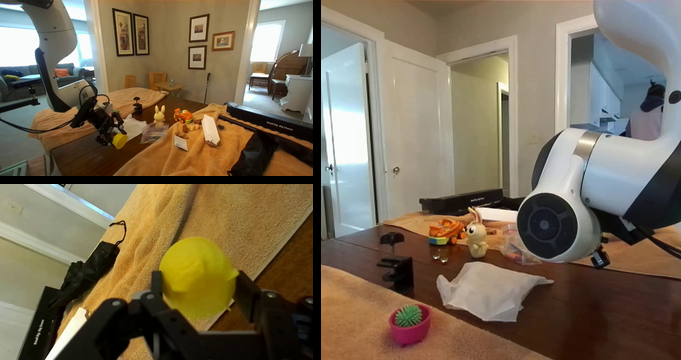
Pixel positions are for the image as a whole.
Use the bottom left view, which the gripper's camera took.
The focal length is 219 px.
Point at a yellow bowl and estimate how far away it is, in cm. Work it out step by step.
Position in the image: (196, 270)
Edges: (191, 237), (208, 317)
Apparent span = √((208 − 191)² + (317 − 237)²) = 82 px
Physical span ≈ 5.8 cm
Distance = focal length × physical span ÷ apparent span = 219 × 5.8 ÷ 82 = 15.5 cm
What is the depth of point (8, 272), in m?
2.133
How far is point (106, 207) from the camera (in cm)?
218.6
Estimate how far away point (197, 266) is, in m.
0.142
